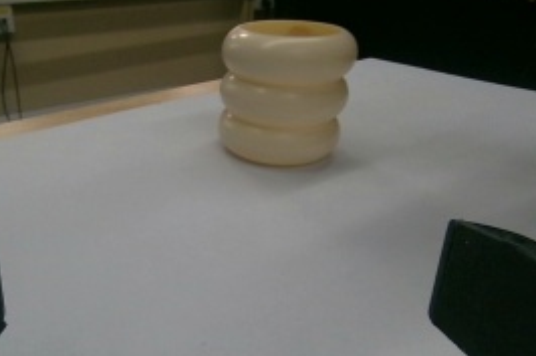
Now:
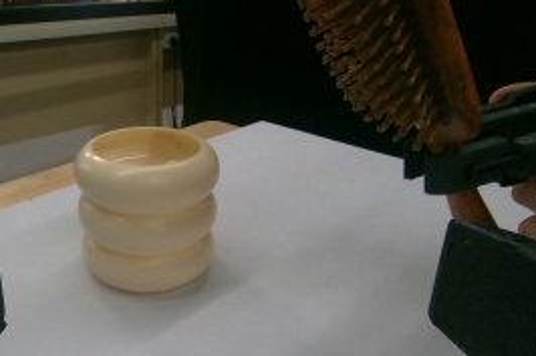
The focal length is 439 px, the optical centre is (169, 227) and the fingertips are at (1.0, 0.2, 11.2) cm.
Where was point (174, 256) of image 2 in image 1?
[305, 131]
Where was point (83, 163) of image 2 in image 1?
[230, 43]
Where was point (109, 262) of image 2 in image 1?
[244, 134]
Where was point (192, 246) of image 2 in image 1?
[321, 124]
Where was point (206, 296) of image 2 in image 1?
[333, 172]
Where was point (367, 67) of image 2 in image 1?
out of view
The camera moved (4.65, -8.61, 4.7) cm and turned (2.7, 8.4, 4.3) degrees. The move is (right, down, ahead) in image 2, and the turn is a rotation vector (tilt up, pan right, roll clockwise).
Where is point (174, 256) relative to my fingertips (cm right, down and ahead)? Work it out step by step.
Same point in image 1: (305, 131)
Lens distortion: small
Without the rotation = (305, 131) rotated by (-2.7, -8.4, -4.3) degrees = (230, 148)
Parallax in y = 148 - 256 = -108 px
Pixels from centre = 148 - 227 = -79 px
Depth = (focal length * move down - pixels from centre * move ahead) / parallax = (439 * (-8.61) - (-79) * 4.7) / (-108) = (-3779.79 - (-371.3)) / (-108) = -3408.49 / (-108) = 31.6 cm
Right of the camera = (x - centre x) * depth / focal length = (174 - 169) * 31.6 / 439 = 0.4 cm
Down from the camera = (y - centre y) * depth / focal length = (256 - 227) * 31.6 / 439 = 2.1 cm
Offset = (right, down, depth) - fingertips = (0.4, 2.1, 31.6) - (1.0, 0.2, 11.2) = (-0.6, 1.9, 20.4) cm
If I closed now, would that point be between the fingertips? no
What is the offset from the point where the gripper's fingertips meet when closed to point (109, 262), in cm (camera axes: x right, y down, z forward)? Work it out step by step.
Same point in image 1: (244, 134)
Lens distortion: small
Without the rotation = (244, 134) rotated by (-2.7, -8.4, -4.3) degrees = (172, 154)
Parallax in y = 154 - 262 = -108 px
Pixels from centre = 154 - 227 = -73 px
Depth = (focal length * move down - pixels from centre * move ahead) / parallax = (439 * (-8.61) - (-73) * 4.7) / (-108) = (-3779.79 - (-343.1)) / (-108) = -3436.69 / (-108) = 31.8 cm
Right of the camera = (x - centre x) * depth / focal length = (109 - 169) * 31.8 / 439 = -4.3 cm
Down from the camera = (y - centre y) * depth / focal length = (262 - 227) * 31.8 / 439 = 2.5 cm
Offset = (right, down, depth) - fingertips = (-4.3, 2.5, 31.8) - (1.0, 0.2, 11.2) = (-5.3, 2.3, 20.6) cm
If I closed now, would that point be between the fingertips? no
